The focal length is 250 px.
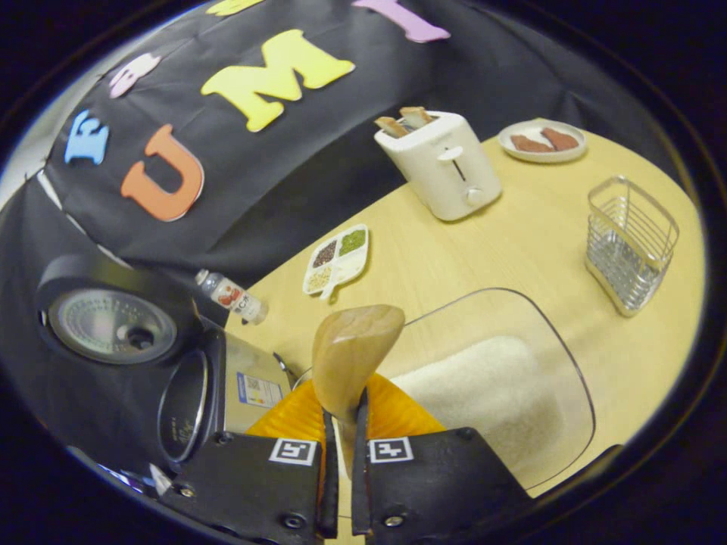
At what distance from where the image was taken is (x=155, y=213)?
54.9 centimetres

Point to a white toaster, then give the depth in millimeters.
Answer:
[441,163], 275 millimeters

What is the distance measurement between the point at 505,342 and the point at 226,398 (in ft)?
0.918

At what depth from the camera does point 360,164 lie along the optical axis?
1.977ft

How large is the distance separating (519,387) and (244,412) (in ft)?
0.855

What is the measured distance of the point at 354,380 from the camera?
0.294ft

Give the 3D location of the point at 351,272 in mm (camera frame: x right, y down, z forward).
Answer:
(-21, -1, 442)

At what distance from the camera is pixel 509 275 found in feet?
0.841

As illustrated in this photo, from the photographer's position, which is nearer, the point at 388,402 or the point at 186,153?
the point at 388,402

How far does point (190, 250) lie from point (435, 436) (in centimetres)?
85.9

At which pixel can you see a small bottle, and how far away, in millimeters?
(231, 295), 473 millimeters

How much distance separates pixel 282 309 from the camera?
524 mm

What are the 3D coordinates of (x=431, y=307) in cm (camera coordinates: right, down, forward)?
(8.8, 5.1, 30.3)

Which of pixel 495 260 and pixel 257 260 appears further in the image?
pixel 257 260

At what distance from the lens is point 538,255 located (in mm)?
242

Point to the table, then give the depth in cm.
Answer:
(535,227), 26.5 cm

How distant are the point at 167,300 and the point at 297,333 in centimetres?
26.6

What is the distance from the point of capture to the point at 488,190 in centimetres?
30.6

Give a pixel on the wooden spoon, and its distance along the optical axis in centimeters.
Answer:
(354, 356), 8.5 centimeters

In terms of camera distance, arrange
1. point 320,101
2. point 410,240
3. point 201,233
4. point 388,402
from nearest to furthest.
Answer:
point 388,402 < point 410,240 < point 320,101 < point 201,233

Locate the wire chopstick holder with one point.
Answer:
[630, 242]

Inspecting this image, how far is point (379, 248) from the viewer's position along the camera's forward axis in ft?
1.485
